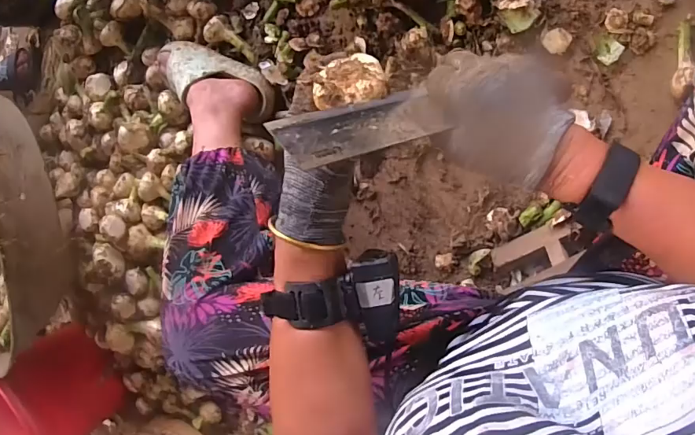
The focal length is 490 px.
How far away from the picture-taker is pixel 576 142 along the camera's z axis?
0.301m

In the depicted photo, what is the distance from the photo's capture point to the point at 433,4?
0.617 m

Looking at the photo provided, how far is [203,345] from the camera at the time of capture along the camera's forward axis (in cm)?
49.2

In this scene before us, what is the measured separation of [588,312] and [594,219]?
66 millimetres

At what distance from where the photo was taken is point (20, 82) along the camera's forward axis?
0.996 meters

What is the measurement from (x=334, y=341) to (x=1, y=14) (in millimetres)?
1108

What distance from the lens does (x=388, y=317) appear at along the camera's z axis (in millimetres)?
378

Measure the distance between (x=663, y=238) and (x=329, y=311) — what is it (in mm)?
246

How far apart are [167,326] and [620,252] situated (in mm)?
471

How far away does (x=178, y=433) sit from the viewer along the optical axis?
1.003m

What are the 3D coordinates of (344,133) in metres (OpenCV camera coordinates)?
(-0.002, -0.053, 0.305)

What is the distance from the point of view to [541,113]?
60.9 cm

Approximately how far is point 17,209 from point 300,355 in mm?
594

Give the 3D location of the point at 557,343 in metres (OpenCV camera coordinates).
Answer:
(0.126, 0.083, 0.276)

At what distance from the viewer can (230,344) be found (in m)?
0.490

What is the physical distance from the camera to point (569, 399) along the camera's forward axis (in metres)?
0.240

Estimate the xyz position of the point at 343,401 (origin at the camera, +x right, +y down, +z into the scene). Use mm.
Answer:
(-8, 143, 359)
